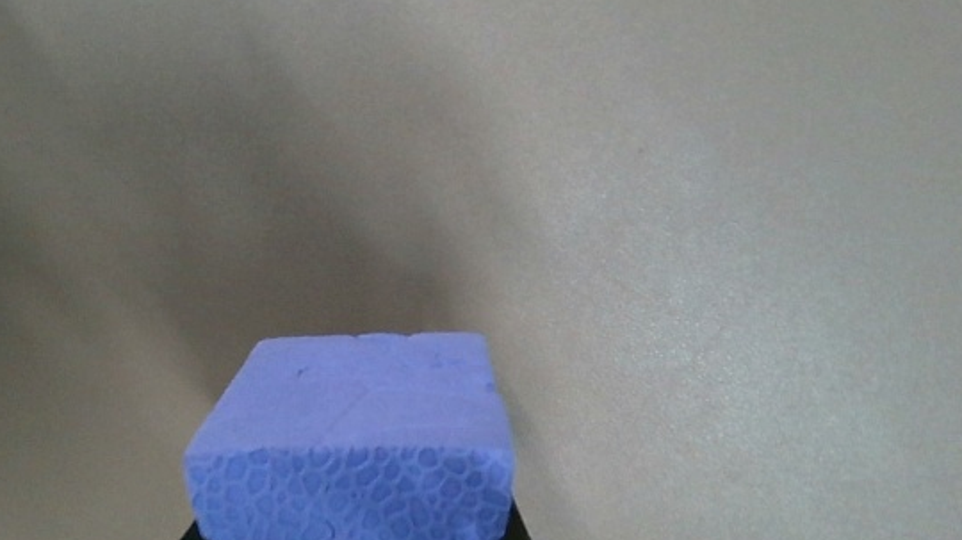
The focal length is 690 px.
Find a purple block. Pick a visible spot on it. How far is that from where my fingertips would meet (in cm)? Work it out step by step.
Where the fingertips would meet: at (364, 505), depth ≈ 16.4 cm
Purple block: at (348, 466), depth ≈ 12.1 cm
Forward = object depth - fingertip depth = 12.1 - 16.4 = -4.3 cm
Right of the fingertips ≈ 0.0 cm
Down from the fingertips ≈ -2.2 cm
Distance = √(forward² + right² + down²) = √((-4.3)² + 0.0² + (-2.2)²) = 4.8 cm
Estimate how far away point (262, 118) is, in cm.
21.9
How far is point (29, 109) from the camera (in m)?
0.227
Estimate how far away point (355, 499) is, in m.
0.122
